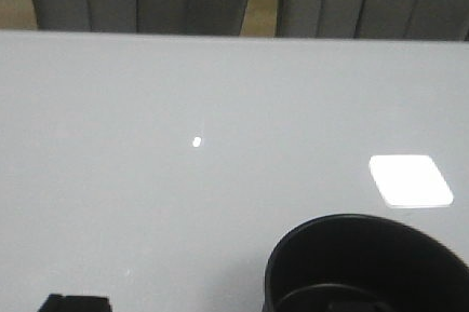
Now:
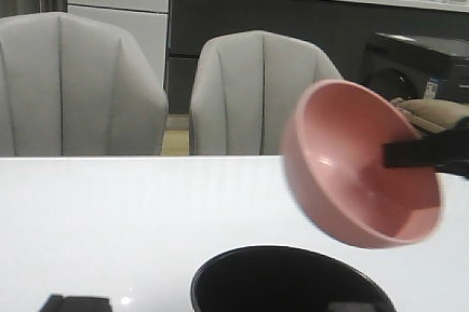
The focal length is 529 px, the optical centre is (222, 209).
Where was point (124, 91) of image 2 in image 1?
out of view
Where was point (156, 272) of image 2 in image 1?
[228, 210]
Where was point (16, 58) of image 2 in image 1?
out of view
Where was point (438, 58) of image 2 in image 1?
out of view
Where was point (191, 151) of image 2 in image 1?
[279, 20]
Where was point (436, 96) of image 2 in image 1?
out of view
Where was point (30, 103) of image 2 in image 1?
out of view
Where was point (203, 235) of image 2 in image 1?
[283, 162]
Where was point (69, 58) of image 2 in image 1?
out of view
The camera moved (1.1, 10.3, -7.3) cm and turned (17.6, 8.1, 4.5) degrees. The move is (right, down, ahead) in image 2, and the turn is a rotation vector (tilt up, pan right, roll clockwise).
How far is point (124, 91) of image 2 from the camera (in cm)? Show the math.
Match in image 1: out of view, so can't triangulate
Estimated depth ≈ 128.8 cm
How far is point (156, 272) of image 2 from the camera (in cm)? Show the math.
Match in image 1: (228, 210)
Lens distortion: small
Corrected for the turn = (228, 210) rotated by (-17.6, -8.1, -4.5) degrees = (157, 381)
Shift in y = 381 - 272 = 109 px
Pixels from centre = 381 - 209 = 172 px
Depth = (focal length × move down - pixels from centre × move ahead) / shift = (529 × 10.3 - 172 × (-7.3)) / 109 = (5448.7 - (-1255.6)) / 109 = 6704.3 / 109 = 61.5 cm
